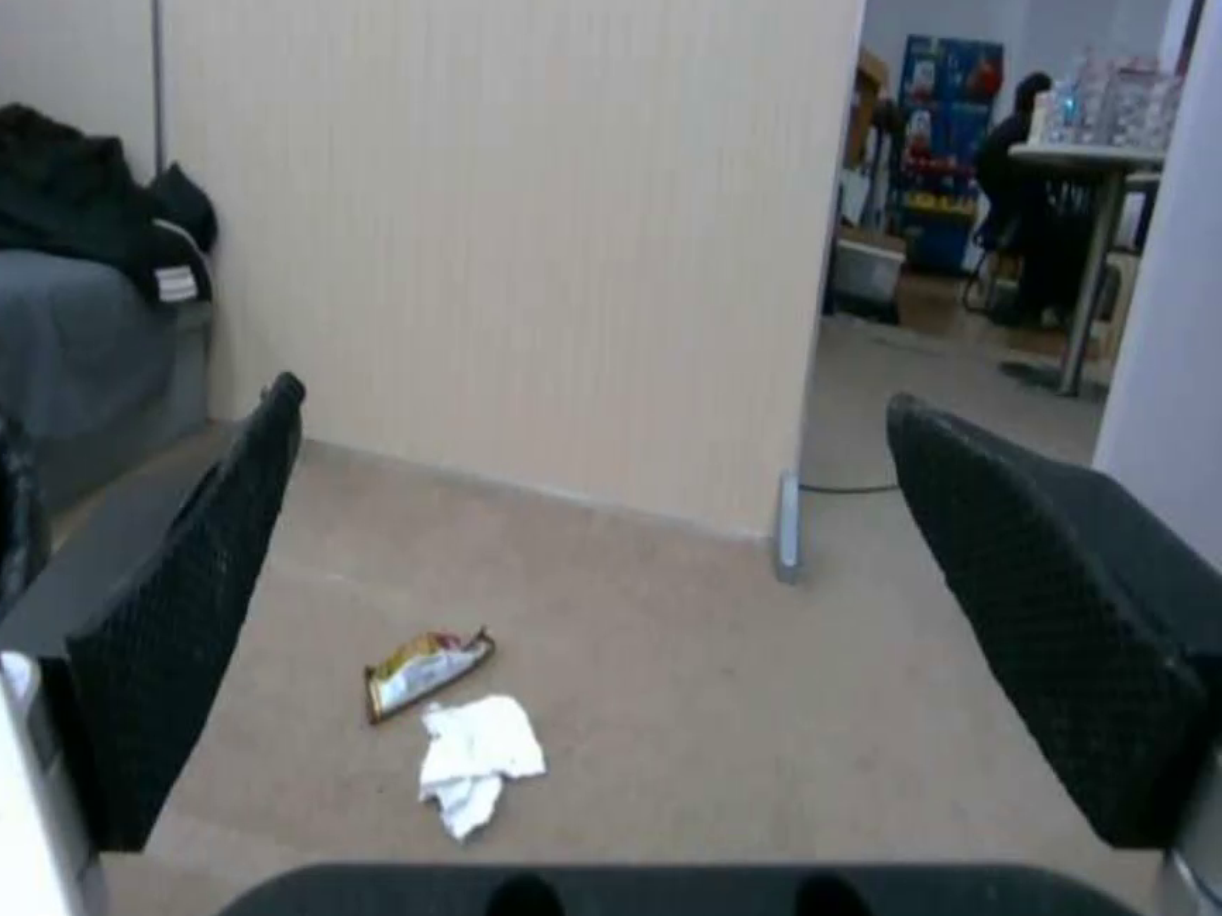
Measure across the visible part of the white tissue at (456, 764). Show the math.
Physical size ≈ 15.6 cm
Opposite edges: (419, 797), (522, 709)
Size in pixels = √((522 − 419)² + (797 − 709)²) = 135 px
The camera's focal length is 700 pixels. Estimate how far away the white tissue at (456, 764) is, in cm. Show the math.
Distance = focal length × physical size / size in pixels = 700 × 15.6 / 135 = 80.9 cm
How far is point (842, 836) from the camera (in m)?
0.732
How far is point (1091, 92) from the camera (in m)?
2.732
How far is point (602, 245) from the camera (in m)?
1.291
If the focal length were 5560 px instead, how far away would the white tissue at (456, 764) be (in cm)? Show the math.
Distance = focal length × physical size / size in pixels = 5560 × 15.6 / 135 = 642.5 cm
